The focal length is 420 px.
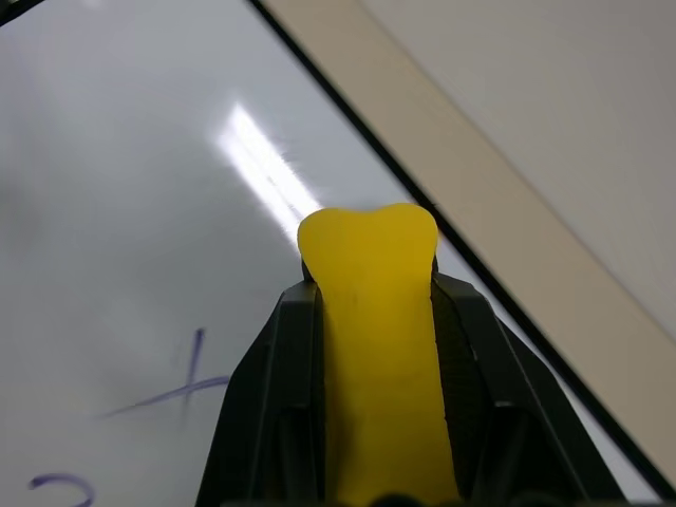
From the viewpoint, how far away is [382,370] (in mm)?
84

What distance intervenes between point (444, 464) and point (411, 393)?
14 mm

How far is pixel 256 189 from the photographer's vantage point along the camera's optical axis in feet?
0.44

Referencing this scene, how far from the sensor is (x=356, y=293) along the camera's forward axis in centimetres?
9.2

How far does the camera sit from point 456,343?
0.247ft

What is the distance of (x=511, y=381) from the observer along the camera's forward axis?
0.209ft

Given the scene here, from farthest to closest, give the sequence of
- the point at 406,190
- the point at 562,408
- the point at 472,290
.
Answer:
1. the point at 406,190
2. the point at 472,290
3. the point at 562,408

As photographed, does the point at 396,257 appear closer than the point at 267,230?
Yes

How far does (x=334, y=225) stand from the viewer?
10.2 centimetres

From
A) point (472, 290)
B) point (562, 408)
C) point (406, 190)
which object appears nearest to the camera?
point (562, 408)

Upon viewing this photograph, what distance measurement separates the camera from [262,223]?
133 millimetres

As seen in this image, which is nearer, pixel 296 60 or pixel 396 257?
pixel 396 257

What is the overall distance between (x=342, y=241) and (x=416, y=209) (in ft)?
0.07

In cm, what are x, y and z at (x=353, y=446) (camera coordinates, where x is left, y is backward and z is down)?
(-0.4, -8.0, 3.7)

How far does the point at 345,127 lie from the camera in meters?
0.14

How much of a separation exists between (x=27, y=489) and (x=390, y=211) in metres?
0.13

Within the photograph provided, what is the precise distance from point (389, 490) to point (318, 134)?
10.3cm

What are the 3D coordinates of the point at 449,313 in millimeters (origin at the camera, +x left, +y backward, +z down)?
(-22, -80, 12)

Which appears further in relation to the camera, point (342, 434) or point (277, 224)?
point (277, 224)

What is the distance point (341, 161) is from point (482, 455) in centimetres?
9.4

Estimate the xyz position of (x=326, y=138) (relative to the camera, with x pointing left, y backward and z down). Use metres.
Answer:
(0.002, -0.135, -0.037)

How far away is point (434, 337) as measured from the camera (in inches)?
3.47
